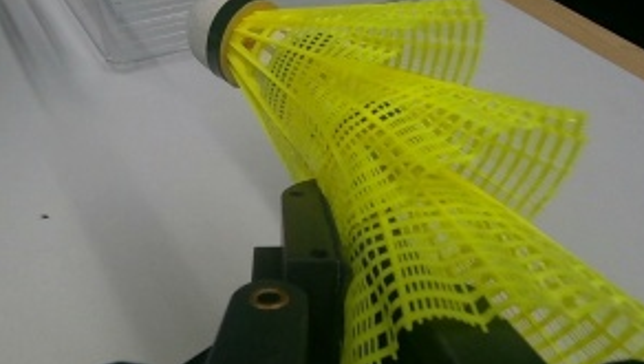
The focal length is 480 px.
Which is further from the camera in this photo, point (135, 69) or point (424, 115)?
point (135, 69)

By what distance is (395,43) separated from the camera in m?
0.105

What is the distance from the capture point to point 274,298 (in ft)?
0.233

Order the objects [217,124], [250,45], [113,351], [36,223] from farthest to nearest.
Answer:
[217,124] → [36,223] → [113,351] → [250,45]

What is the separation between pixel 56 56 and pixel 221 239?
15.8 centimetres

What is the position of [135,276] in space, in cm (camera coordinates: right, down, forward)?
(-7.2, 3.6, 17.9)

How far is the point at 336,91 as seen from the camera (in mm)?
98

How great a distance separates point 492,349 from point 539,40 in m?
0.362

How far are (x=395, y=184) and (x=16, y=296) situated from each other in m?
0.153

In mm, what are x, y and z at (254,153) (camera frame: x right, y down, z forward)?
(-34, -14, 236)

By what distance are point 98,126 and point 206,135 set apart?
0.174 feet

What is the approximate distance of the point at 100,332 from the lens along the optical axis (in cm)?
16.2

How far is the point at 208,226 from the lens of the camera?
0.661 feet

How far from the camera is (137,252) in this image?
186 mm

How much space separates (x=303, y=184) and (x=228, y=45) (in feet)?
0.168

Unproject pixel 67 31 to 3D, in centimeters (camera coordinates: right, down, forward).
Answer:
(-15.4, -9.1, 28.0)

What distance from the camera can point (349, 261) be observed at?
0.081 metres

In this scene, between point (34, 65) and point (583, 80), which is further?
point (583, 80)

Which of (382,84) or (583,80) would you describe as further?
(583,80)

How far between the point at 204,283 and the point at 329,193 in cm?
10.9

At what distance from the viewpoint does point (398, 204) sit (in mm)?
80

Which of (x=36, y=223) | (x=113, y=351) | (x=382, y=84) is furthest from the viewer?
(x=36, y=223)

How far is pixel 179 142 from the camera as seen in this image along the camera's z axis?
9.17 inches
